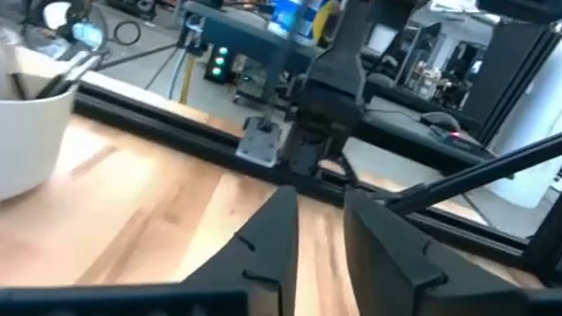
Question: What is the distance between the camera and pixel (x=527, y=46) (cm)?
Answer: 349.2 cm

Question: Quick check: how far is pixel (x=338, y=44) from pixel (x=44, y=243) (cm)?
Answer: 36.5 cm

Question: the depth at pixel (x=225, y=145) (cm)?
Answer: 52.8 cm

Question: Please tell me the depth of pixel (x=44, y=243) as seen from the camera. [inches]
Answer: 11.0 in

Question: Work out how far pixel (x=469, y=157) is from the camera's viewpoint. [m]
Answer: 0.801 m

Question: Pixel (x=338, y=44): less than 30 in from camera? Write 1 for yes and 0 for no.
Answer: 1

